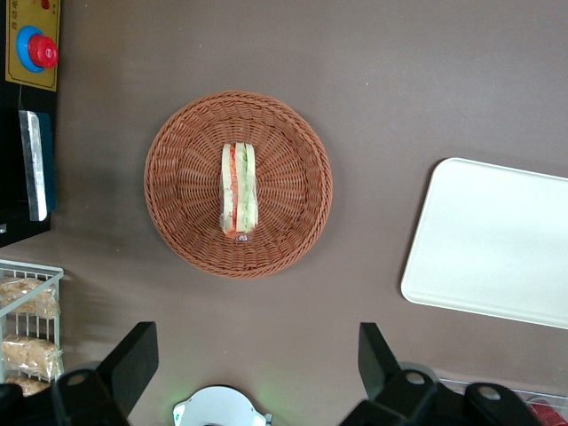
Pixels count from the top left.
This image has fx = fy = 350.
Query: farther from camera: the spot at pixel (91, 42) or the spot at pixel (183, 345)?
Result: spot at pixel (183, 345)
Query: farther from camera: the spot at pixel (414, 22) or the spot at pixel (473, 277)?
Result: spot at pixel (473, 277)
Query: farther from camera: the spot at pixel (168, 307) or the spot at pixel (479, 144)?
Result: spot at pixel (168, 307)
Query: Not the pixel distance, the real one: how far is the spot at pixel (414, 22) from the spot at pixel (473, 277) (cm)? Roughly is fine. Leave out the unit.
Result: 44
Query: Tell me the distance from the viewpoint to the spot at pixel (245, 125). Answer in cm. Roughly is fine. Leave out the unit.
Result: 55
